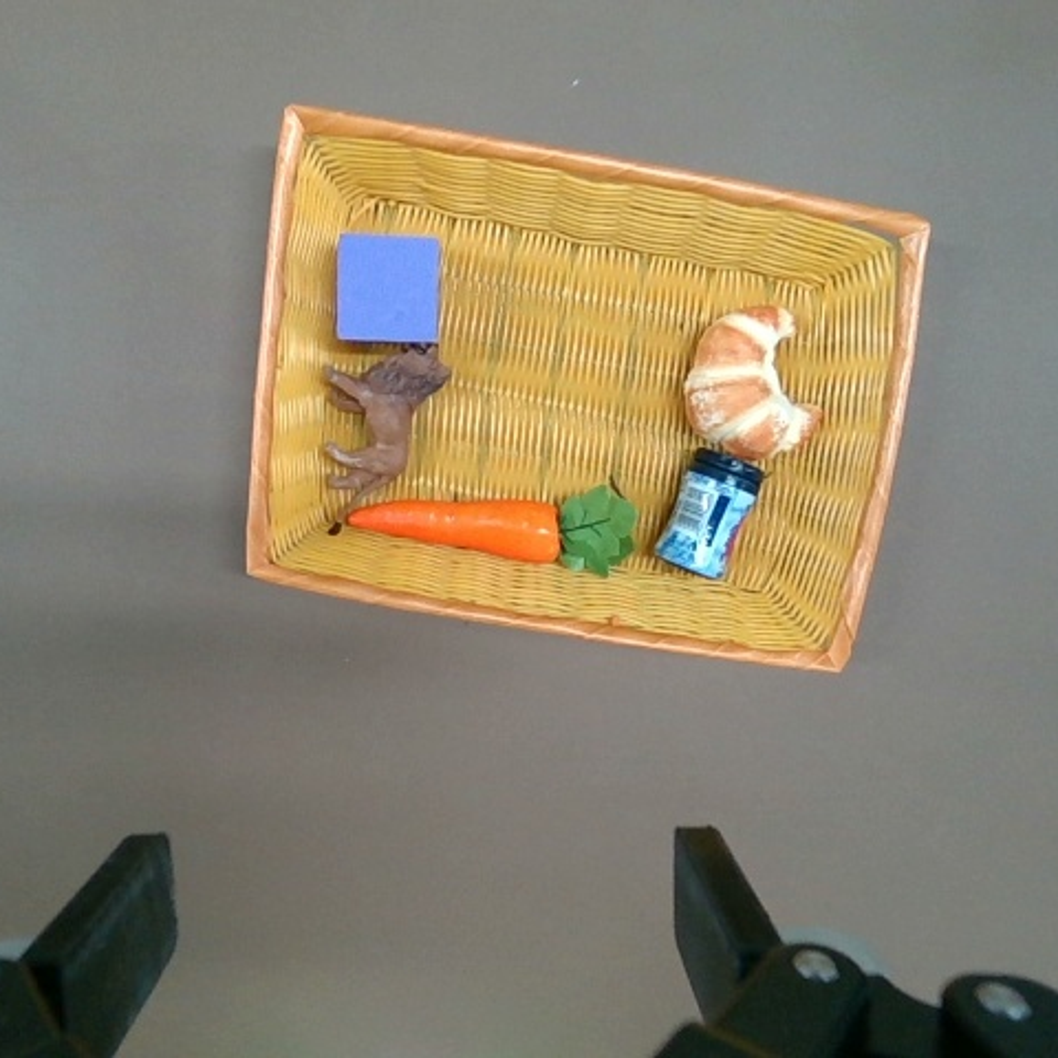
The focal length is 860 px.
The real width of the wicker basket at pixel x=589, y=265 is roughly 393 millimetres.
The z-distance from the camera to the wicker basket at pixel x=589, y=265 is 565 millimetres.
